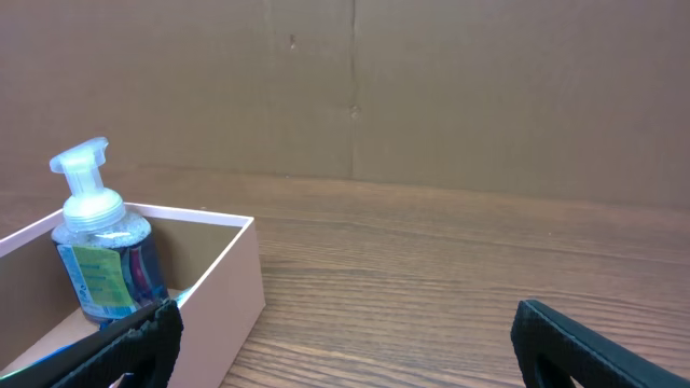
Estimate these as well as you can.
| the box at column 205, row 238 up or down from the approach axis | down |
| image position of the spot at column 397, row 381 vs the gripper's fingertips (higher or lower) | lower |
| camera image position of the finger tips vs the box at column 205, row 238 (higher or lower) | lower |
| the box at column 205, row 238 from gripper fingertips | 0.27m |
